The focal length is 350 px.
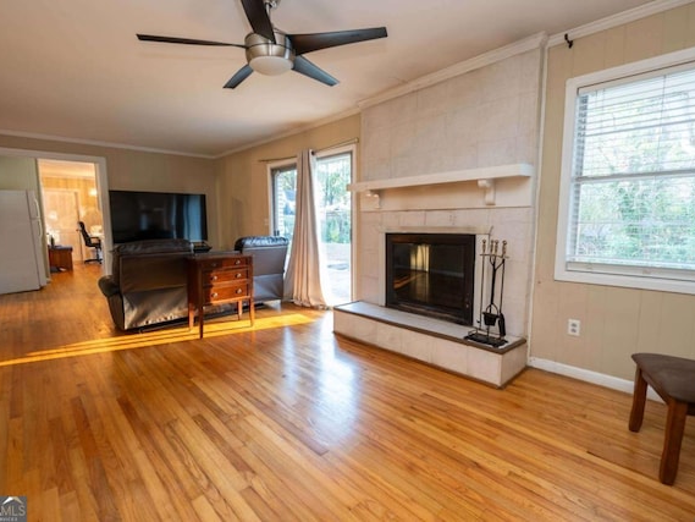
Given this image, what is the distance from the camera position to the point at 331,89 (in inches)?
135

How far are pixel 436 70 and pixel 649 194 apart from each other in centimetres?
185

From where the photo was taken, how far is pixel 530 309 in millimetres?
2734

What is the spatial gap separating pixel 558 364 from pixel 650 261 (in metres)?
0.93

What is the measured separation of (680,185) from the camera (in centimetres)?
216

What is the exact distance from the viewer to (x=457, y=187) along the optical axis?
119 inches

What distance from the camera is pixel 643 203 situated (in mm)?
2295

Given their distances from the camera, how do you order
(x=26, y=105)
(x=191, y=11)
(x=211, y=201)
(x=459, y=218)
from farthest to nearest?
(x=211, y=201) > (x=26, y=105) > (x=459, y=218) > (x=191, y=11)

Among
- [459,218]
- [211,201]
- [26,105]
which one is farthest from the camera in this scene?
[211,201]

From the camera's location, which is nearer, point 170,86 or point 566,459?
point 566,459

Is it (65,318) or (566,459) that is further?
(65,318)

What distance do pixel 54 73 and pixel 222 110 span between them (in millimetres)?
1549

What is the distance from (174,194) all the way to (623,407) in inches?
257

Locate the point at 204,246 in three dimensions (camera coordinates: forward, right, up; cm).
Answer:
(646, -269, 28)

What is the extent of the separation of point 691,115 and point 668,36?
1.62 feet

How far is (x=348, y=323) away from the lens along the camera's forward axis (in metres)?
3.47

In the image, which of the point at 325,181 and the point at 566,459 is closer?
the point at 566,459

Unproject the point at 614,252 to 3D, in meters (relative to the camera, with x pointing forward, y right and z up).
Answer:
(2.41, 1.82, 0.06)

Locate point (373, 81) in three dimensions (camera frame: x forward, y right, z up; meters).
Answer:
(3.24, 0.23, 1.67)

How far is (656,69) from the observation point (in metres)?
2.17

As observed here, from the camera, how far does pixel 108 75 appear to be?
300 centimetres

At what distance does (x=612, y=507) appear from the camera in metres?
1.44

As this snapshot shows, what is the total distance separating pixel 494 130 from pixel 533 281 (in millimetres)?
1226
